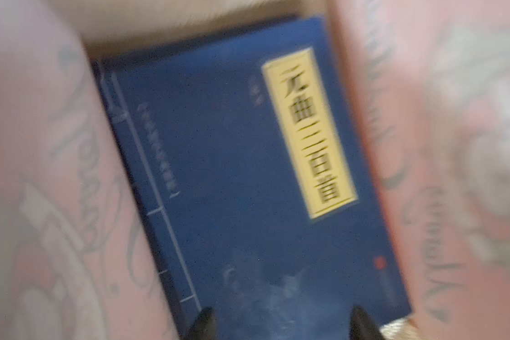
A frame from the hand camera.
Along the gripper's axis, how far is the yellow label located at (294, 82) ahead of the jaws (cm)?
10.2 cm

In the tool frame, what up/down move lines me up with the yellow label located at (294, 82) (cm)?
4.3 cm up

